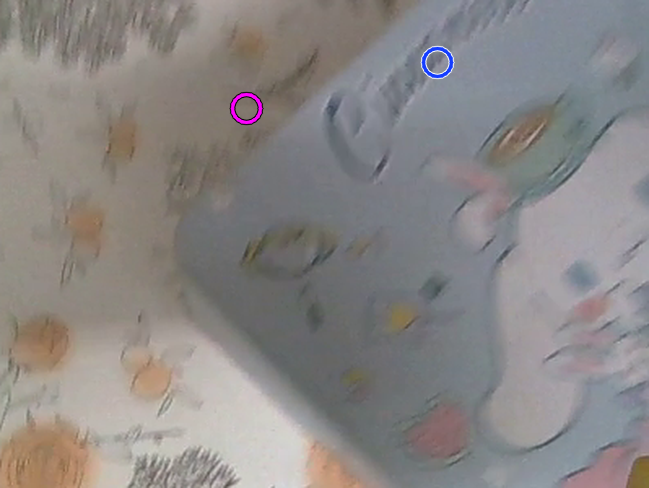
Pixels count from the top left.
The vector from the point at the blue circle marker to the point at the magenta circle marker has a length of 9 cm.
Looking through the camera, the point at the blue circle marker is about 17 cm away.
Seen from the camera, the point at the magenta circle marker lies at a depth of 24 cm.
